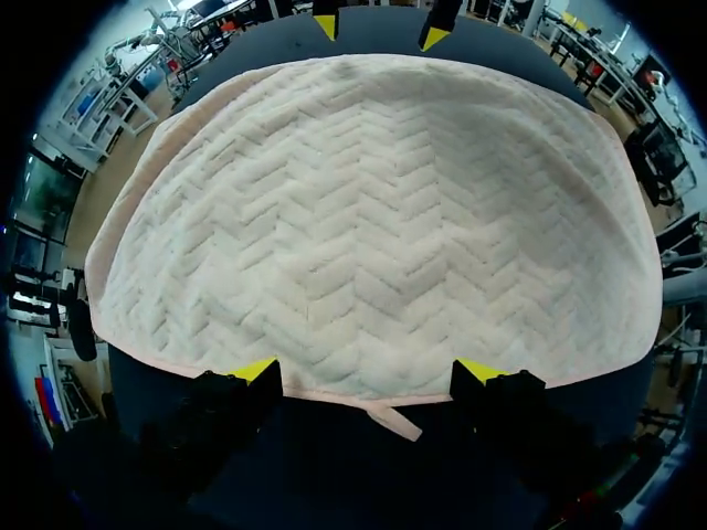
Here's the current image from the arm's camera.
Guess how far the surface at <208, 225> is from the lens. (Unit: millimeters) 139
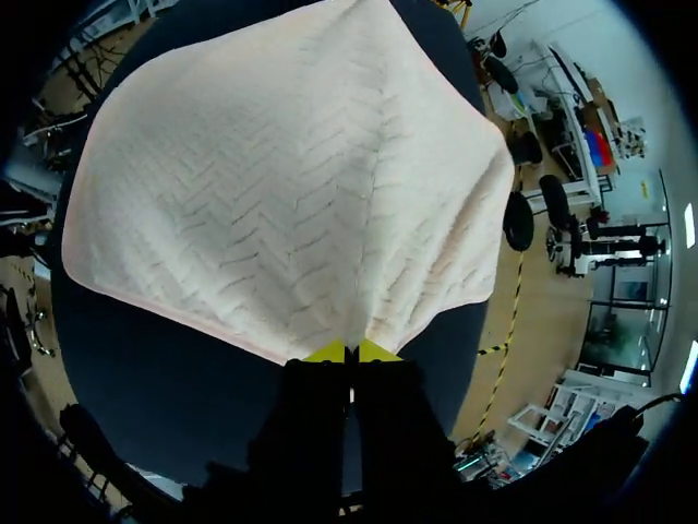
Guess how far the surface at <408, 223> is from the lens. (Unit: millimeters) 221
